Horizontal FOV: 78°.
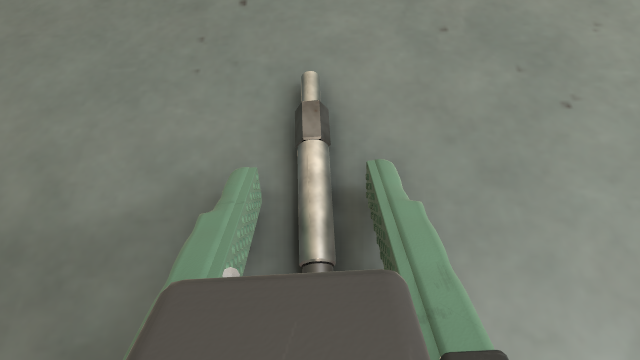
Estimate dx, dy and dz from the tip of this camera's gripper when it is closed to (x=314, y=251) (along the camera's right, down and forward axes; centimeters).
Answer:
(0.1, 2.8, -1.2)

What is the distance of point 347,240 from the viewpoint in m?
0.17

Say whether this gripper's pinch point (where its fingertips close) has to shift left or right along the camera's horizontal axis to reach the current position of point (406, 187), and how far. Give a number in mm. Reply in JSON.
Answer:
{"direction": "right", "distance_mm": 44}

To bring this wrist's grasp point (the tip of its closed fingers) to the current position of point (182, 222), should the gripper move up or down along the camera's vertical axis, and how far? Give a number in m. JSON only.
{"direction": "down", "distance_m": 0.019}

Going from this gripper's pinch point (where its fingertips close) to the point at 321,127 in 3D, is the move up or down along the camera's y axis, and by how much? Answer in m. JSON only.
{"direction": "up", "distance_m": 0.025}

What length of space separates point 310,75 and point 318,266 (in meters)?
0.10

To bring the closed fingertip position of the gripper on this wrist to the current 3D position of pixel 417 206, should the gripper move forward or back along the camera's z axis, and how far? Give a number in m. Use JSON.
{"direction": "back", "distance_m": 0.042}

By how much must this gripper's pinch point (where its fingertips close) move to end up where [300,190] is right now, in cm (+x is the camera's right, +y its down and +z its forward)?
(-0.6, 0.4, 0.5)

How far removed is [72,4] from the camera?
0.26 meters

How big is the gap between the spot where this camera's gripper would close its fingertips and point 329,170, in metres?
0.01

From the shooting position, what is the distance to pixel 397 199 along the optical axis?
0.13 m

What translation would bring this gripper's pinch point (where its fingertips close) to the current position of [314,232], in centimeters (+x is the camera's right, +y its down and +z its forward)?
(0.1, 2.1, -0.8)

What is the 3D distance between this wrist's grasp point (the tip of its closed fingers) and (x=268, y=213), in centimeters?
2.9

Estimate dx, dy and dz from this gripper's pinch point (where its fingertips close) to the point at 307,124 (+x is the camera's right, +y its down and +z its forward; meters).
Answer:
(-0.003, -0.027, 0.018)

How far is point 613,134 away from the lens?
195 mm

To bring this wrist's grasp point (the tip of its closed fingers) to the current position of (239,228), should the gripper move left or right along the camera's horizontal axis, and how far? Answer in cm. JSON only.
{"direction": "left", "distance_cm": 2.3}

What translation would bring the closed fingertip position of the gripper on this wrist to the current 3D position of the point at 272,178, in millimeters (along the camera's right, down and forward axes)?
(-20, -1, 23)

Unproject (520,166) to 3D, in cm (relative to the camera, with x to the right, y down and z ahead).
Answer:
(9.6, -0.6, 18.9)
